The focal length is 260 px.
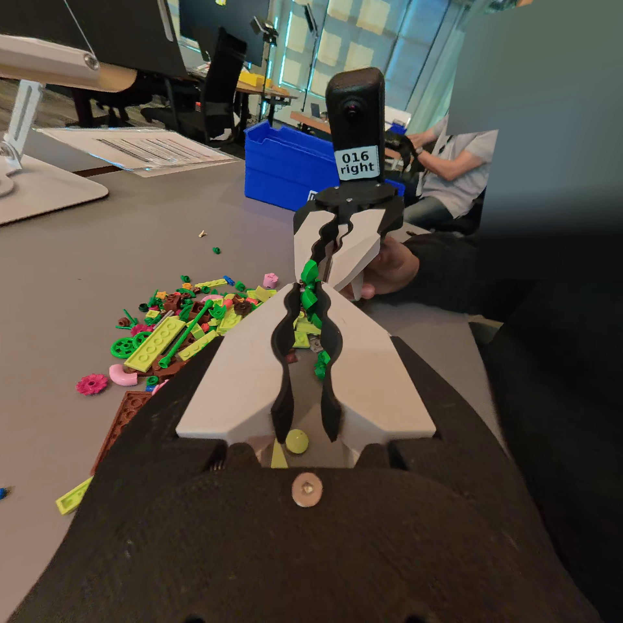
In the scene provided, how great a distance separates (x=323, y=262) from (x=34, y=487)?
0.211 metres

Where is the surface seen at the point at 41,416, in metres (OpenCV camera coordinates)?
(-0.154, 0.060, 0.149)

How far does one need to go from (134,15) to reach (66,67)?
120 mm

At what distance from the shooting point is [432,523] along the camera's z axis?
0.046 meters

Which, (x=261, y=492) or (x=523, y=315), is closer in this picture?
(x=261, y=492)

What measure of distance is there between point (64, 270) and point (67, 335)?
8.2 centimetres

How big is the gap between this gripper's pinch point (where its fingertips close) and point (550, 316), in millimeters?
258

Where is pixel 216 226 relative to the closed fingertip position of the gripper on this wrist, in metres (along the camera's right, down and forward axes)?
(-0.134, -0.105, 0.215)

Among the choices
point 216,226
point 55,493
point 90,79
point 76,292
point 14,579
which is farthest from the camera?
point 216,226

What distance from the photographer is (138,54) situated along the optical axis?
0.293 metres

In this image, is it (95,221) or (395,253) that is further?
(95,221)

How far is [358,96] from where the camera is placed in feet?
0.645

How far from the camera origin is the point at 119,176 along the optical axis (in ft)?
1.312

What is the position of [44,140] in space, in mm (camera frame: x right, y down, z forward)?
(-426, -272, 417)

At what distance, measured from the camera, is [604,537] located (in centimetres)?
15.6

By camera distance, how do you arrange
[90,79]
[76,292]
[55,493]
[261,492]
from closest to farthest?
[261,492] < [55,493] < [76,292] < [90,79]

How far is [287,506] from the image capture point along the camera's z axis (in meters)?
0.048

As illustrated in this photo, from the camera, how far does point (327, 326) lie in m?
0.105

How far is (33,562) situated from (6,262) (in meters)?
0.233

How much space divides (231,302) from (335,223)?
11.4 centimetres

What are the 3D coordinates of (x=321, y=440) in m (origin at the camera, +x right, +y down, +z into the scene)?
(0.007, 0.091, 0.185)

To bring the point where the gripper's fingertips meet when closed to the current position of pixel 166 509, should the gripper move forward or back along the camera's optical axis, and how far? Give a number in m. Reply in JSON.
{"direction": "back", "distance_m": 0.105}

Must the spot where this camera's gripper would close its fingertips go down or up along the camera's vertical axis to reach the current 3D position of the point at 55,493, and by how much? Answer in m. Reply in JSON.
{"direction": "down", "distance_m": 0.104}

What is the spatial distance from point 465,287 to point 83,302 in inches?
16.85

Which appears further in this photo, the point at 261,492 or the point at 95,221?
the point at 95,221

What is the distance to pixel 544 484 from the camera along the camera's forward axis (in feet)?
0.641

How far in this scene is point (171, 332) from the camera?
0.204m
